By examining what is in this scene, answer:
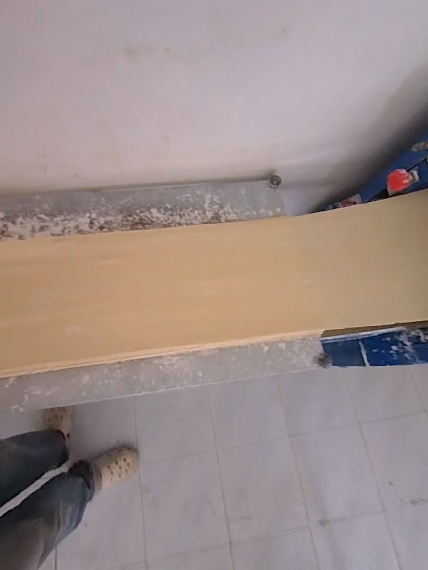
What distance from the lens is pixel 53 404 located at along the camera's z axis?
438mm

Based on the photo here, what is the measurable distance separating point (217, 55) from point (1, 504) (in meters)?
1.109

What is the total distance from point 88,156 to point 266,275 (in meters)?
0.386

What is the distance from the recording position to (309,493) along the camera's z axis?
1.194m

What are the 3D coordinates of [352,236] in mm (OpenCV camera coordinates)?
(251, -95, 569)

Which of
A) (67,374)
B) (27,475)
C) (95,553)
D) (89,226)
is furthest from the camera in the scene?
(95,553)

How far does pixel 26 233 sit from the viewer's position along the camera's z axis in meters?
0.506

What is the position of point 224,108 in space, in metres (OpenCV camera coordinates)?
(0.014, -0.275, 0.435)

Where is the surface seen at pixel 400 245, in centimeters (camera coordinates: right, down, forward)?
(32.3, -7.5, 55.1)

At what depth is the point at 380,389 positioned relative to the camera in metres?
1.279

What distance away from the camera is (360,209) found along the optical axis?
22.42 inches

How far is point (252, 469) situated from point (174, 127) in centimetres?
124.6

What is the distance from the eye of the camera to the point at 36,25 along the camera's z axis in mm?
265

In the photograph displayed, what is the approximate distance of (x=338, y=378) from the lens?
126.5 cm

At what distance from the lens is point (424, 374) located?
1.417 m

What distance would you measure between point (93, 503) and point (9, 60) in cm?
139.5

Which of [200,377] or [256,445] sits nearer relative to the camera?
[200,377]

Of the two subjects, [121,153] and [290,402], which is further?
[290,402]

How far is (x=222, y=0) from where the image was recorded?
0.302 m

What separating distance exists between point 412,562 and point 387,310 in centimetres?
127.9

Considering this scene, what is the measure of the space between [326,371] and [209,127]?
3.574 feet

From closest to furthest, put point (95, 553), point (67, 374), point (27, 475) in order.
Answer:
point (67, 374) → point (27, 475) → point (95, 553)

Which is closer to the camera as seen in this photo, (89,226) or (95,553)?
(89,226)
